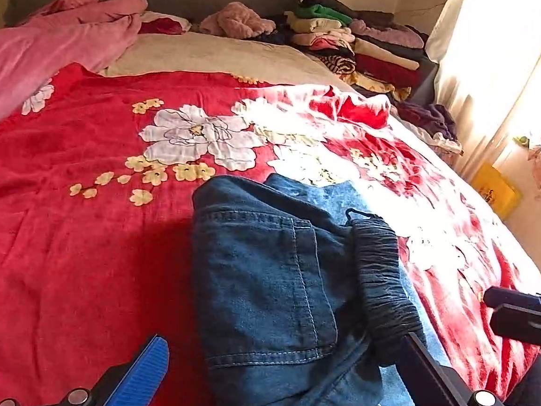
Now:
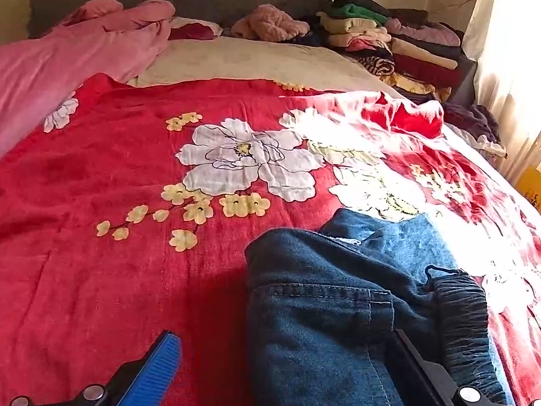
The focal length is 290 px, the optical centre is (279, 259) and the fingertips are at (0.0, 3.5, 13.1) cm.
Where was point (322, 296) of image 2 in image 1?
[253, 219]
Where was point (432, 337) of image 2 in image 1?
[348, 259]
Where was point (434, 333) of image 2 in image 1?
[349, 256]
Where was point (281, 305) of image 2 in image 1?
[220, 226]
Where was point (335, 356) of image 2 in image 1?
[262, 267]
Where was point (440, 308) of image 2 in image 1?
[355, 238]
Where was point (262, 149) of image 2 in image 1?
[213, 130]
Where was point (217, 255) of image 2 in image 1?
[168, 207]
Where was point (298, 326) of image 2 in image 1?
[232, 241]
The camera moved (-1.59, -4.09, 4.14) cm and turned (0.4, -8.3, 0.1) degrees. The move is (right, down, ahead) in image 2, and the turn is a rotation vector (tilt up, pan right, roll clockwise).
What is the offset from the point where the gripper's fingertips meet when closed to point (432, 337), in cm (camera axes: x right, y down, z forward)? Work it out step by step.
Match in image 1: (348, 259)
Lens distortion: too large to triangulate
Depth ≈ 14.1 cm
Right of the camera ≈ 8.5 cm
Down from the camera ≈ 4.3 cm
Offset = (right, down, depth) − fingertips = (8.5, 4.3, 14.1) − (0.0, 3.5, 13.1) = (8.5, 0.8, 1.0) cm
If I closed now, would that point be between the fingertips? no
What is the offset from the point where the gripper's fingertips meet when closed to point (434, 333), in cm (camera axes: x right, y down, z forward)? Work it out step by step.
Match in image 1: (349, 256)
Lens distortion: too large to triangulate
Depth ≈ 14.1 cm
Right of the camera ≈ 8.6 cm
Down from the camera ≈ 4.1 cm
Offset = (right, down, depth) − fingertips = (8.6, 4.1, 14.1) − (0.0, 3.5, 13.1) = (8.6, 0.6, 1.0) cm
If I closed now, would that point be between the fingertips? no
